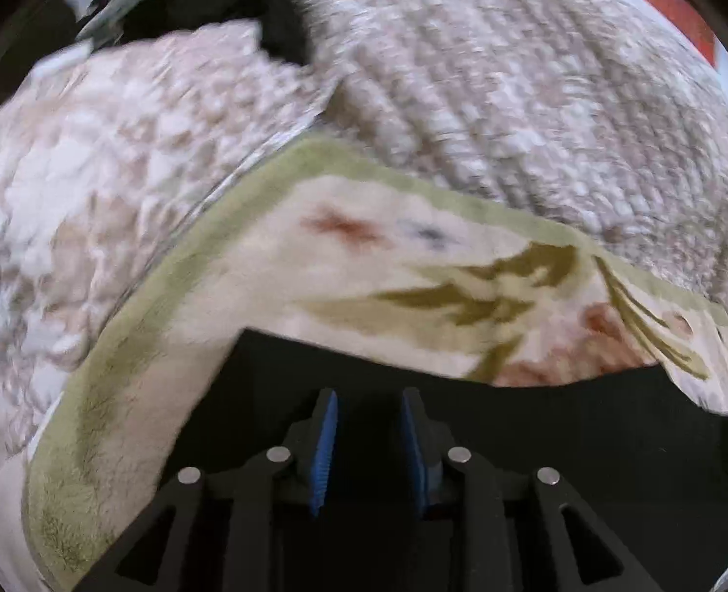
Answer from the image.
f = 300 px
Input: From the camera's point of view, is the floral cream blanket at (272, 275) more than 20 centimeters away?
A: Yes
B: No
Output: B
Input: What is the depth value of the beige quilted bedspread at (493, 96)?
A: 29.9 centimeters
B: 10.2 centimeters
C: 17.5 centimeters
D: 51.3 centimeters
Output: A
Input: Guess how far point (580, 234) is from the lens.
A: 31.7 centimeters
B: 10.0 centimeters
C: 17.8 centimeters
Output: A
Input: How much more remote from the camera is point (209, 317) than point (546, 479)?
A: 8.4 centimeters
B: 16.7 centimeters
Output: A
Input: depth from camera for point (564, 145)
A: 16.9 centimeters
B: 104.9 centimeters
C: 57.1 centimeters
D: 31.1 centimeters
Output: D
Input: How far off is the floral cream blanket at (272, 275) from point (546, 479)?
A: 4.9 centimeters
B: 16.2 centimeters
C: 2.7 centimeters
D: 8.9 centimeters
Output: B
